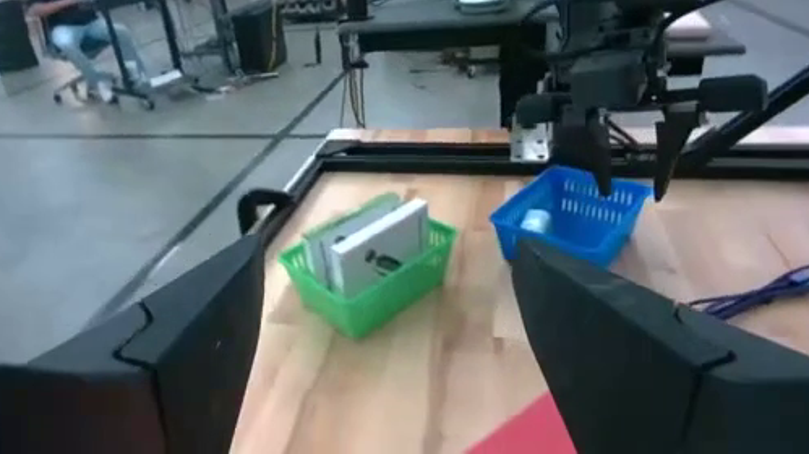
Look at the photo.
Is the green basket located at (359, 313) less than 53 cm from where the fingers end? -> yes
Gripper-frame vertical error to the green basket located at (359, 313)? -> down by 22.5 cm
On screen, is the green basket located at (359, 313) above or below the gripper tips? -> below
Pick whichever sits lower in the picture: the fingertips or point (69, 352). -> point (69, 352)
